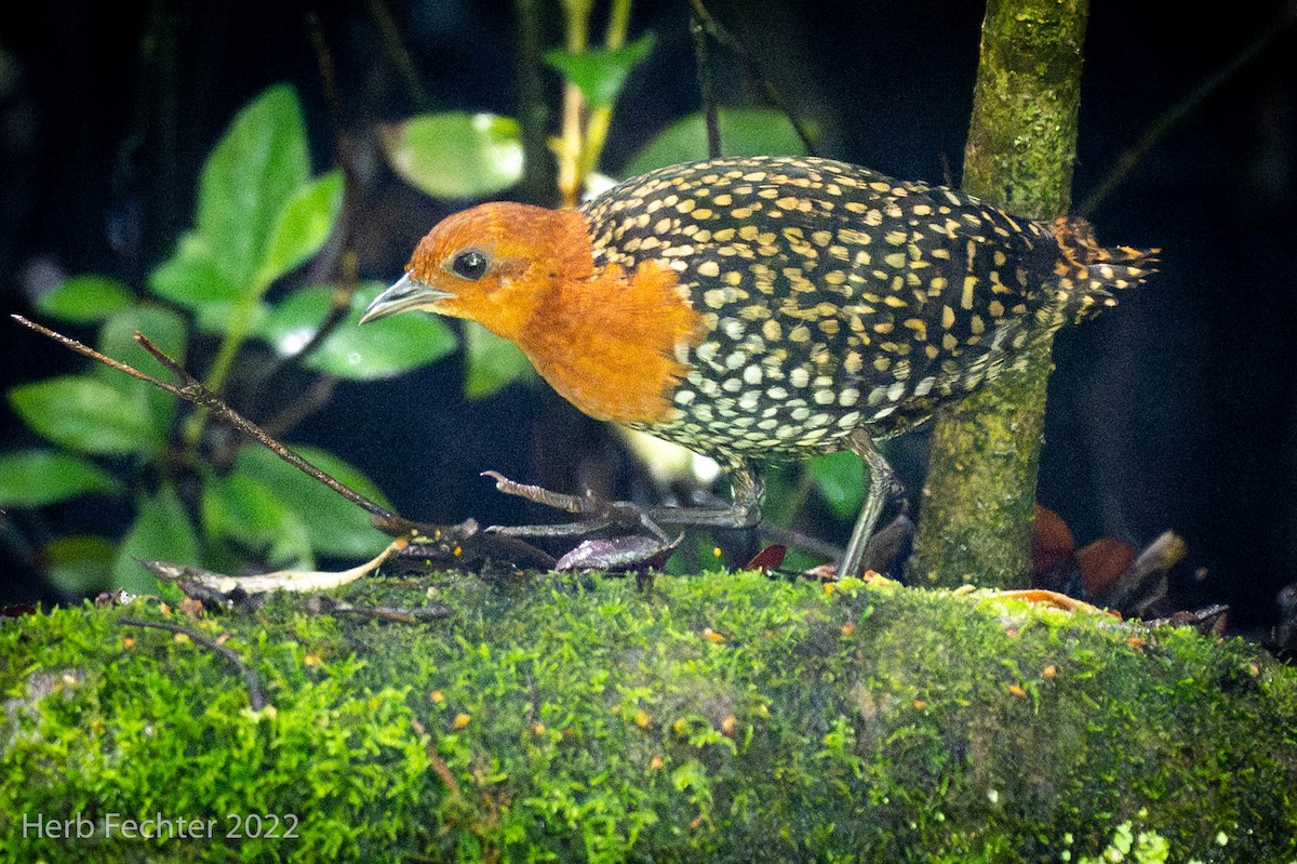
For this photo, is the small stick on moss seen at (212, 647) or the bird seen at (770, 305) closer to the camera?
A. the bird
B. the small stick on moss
B
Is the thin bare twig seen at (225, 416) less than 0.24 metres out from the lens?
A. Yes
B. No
B
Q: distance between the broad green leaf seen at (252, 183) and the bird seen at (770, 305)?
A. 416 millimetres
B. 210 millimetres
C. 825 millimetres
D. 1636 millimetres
B
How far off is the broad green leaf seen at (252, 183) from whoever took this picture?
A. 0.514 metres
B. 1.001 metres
A
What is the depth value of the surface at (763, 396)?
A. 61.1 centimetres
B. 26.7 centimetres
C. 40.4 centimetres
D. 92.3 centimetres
C
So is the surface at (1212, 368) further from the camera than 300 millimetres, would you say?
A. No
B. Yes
B
